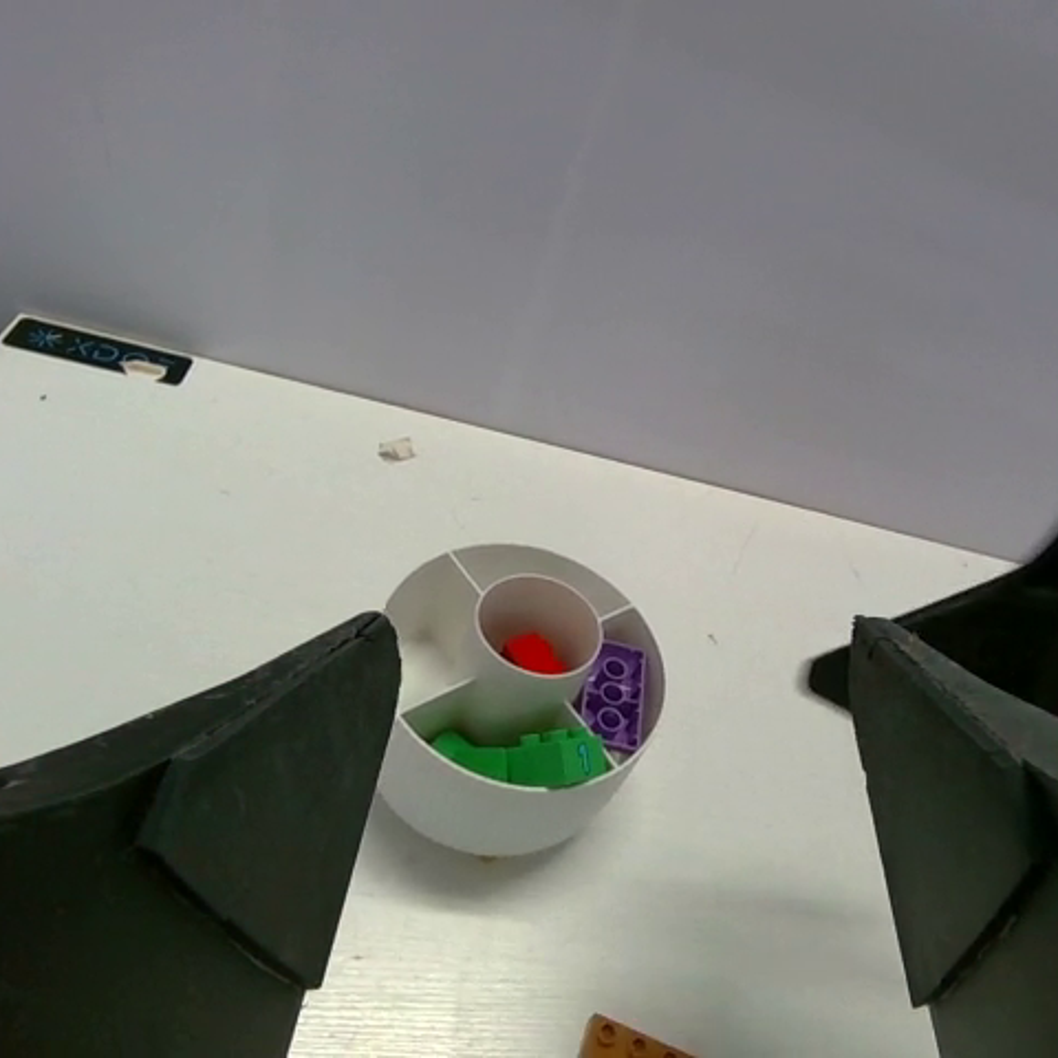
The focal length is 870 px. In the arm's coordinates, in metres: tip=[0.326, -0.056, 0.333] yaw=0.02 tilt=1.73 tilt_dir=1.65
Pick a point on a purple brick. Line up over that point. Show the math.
Purple brick: pixel (611, 699)
Spot straight below the gripper: below the image
Offset right in the image: about 0.076 m
Offset up in the image: about 0.186 m
Image right, in the arm's axes = (cos(yaw), sin(yaw)) = (cos(0.02), sin(0.02)) = (1.000, 0.020)
Image up, in the arm's axes = (-sin(yaw), cos(yaw)) = (-0.020, 1.000)
Move = offset right * image right + offset up * image up = 0.076 * (1.000, 0.020) + 0.186 * (-0.020, 1.000) = (0.072, 0.188) m
Target = tip + move = (0.326, -0.056) + (0.072, 0.188) = (0.398, 0.132) m
Distance to move = sqrt(0.072^2 + 0.188^2) = 0.201 m
Lined up already (within 0.02 m)? 0.201 >= 0.02, so no
